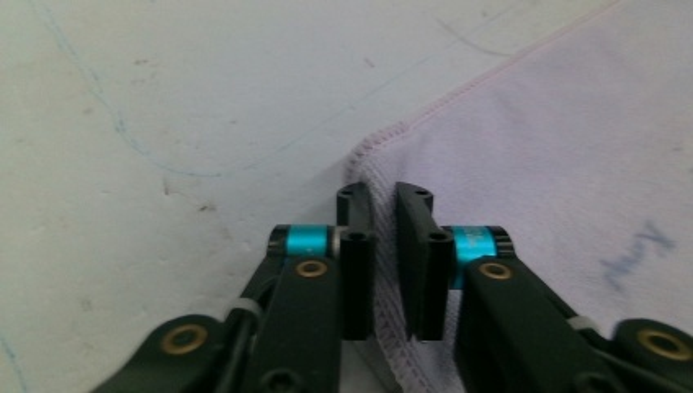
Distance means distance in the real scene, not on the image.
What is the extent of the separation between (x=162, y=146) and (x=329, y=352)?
0.320 feet

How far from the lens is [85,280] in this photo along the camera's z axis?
0.326ft

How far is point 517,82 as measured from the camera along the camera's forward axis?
0.145 metres

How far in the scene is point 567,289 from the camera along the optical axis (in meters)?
0.112

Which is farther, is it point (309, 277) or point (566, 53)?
point (566, 53)

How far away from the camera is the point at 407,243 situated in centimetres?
8.5

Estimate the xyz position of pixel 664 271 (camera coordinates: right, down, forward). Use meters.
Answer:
(0.107, 0.025, 0.119)

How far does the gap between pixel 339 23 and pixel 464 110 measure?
6.3cm

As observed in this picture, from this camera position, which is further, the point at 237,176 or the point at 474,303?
the point at 237,176

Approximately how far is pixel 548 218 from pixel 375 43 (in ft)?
0.309

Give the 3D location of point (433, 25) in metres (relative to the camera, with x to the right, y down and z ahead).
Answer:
(0.038, -0.074, 0.153)

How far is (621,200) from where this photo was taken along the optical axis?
128 mm

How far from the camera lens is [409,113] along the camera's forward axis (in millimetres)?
133

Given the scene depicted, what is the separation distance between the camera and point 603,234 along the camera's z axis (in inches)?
4.79

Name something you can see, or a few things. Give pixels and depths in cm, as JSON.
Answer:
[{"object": "stitched hem", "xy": [384, 344], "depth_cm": 8.5}]

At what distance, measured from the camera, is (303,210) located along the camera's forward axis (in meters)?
0.114

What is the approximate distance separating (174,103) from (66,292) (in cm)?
6.7
